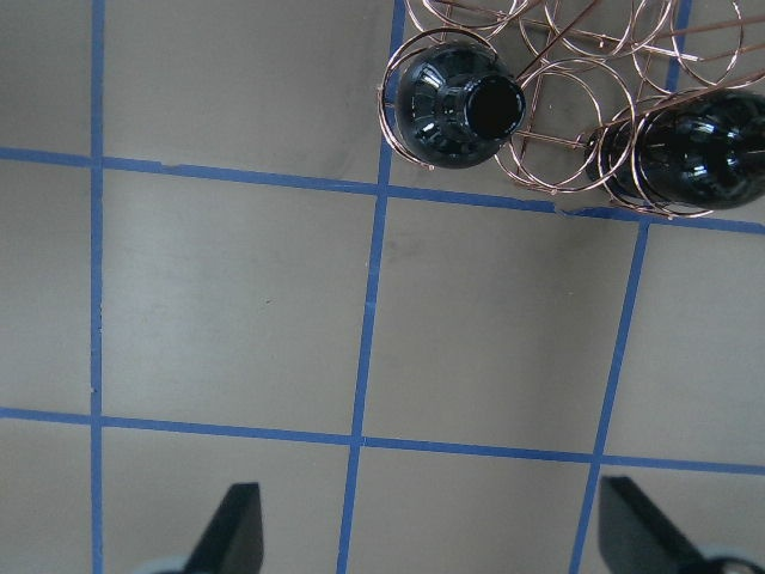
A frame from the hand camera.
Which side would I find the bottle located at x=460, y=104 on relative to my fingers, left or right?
right
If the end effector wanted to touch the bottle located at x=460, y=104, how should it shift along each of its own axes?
right 2.0 cm, up 12.5 cm, forward 8.8 cm
